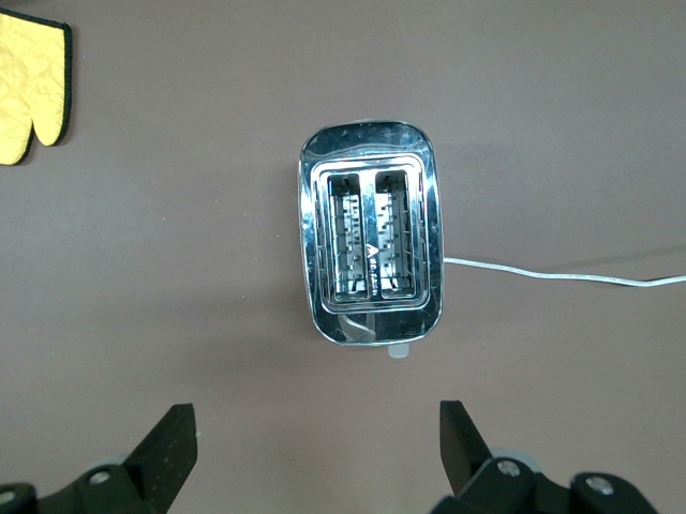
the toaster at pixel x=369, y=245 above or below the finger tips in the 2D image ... above
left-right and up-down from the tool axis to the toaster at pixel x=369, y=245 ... 4.0 centimeters right / 4.0 centimeters up
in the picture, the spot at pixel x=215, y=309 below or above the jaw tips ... above
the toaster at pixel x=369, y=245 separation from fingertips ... 30.4 centimeters
